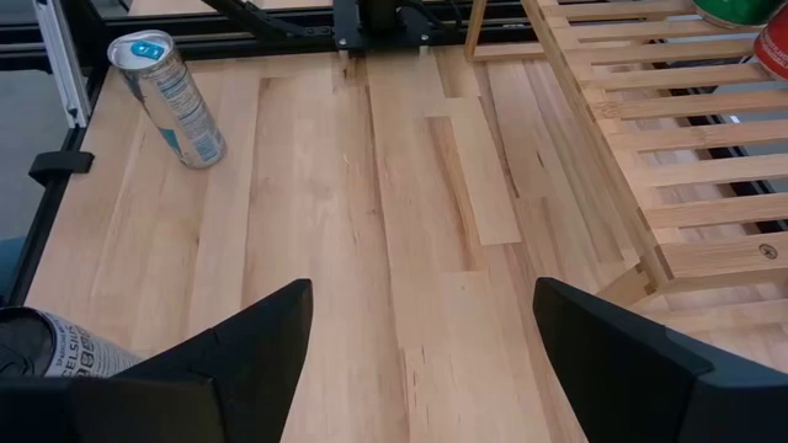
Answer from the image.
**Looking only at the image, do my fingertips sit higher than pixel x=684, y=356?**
yes

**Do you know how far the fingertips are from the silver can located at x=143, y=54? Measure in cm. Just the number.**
34.3

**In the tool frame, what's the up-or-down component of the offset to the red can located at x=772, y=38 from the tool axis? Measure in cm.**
7.8 up

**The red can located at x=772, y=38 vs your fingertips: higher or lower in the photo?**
higher

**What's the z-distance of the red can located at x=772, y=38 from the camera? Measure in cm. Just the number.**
26.4

